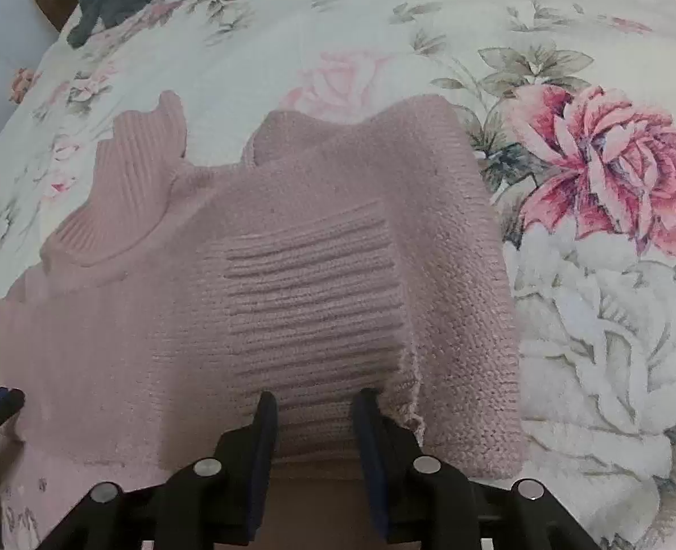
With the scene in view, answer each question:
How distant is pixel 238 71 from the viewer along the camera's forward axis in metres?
0.258

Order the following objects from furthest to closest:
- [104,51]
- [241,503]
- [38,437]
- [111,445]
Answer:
[104,51] → [38,437] → [111,445] → [241,503]

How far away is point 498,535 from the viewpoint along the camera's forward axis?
5.8 centimetres

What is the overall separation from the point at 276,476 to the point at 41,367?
239 mm

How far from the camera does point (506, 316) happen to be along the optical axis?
103mm

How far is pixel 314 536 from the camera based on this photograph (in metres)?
0.103

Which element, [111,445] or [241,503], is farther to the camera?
[111,445]

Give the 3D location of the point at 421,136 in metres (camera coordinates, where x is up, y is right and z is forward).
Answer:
(0.055, 0.033, 0.129)

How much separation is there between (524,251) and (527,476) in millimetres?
84

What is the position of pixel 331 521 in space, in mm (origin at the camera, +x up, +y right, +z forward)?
(-89, -1, 104)

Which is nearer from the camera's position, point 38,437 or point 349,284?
point 349,284

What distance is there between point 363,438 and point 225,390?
66 millimetres

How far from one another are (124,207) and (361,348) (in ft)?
0.776

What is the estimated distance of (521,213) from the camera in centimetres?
13.2

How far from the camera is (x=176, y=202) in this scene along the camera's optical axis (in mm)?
208

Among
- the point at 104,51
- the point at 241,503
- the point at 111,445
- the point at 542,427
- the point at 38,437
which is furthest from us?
the point at 104,51

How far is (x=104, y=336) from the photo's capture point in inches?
7.38

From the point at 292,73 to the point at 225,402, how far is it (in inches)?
8.75

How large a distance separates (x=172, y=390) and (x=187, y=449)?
1.17 inches

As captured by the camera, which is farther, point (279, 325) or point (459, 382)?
point (279, 325)

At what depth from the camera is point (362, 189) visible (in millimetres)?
134

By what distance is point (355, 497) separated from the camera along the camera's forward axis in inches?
4.16

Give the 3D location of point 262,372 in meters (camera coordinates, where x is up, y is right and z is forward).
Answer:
(-0.036, -0.028, 0.126)
